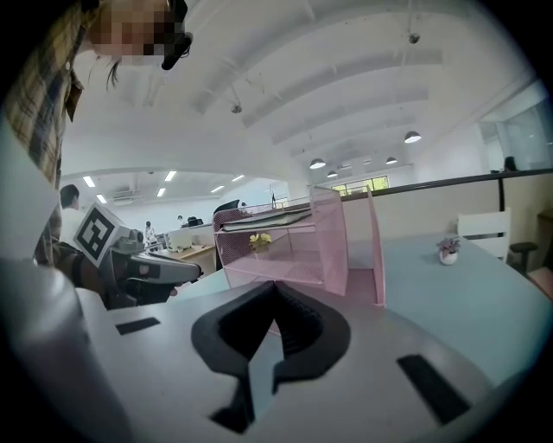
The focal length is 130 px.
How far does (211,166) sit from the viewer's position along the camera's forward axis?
274.2 cm

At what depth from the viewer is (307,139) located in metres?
4.04

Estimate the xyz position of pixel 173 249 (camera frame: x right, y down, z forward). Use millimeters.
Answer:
(-1249, 376, 1305)

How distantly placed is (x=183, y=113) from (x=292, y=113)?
2677 mm

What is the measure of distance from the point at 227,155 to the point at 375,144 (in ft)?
16.77

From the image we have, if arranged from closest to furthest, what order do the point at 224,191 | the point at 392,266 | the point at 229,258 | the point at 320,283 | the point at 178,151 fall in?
the point at 320,283 → the point at 229,258 → the point at 392,266 → the point at 178,151 → the point at 224,191

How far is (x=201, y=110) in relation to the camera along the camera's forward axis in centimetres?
215.6

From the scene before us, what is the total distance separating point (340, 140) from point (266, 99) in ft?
9.25

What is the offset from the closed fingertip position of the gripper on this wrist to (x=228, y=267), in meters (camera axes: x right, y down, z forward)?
(-0.098, 0.053, 0.155)

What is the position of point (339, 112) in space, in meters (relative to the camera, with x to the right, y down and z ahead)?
(1.736, -2.954, 2.857)

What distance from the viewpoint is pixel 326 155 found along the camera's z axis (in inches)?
188.59

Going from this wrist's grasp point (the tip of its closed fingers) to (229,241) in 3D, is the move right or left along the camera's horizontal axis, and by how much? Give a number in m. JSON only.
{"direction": "left", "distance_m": 0.106}

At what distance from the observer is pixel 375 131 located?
3.20 meters

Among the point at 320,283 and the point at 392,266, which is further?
the point at 392,266

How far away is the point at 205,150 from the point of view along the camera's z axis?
99.58 inches

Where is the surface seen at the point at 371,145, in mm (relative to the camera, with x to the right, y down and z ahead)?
(3533, -2731, 3903)

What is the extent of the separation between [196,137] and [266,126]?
2.04m

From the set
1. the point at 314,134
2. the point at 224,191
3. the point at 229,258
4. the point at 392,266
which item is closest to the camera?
the point at 229,258

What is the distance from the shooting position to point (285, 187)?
17.514ft

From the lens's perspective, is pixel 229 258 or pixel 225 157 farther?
pixel 225 157

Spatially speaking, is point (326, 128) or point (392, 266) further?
point (326, 128)

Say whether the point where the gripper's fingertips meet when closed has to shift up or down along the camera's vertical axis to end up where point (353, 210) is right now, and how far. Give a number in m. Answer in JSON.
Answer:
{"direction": "up", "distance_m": 0.093}

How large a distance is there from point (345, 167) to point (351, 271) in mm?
6182

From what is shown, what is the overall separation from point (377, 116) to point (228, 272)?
4866mm

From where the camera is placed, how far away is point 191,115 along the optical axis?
2051 mm

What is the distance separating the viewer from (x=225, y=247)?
28.5 cm

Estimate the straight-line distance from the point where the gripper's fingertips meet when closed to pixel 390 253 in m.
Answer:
0.62
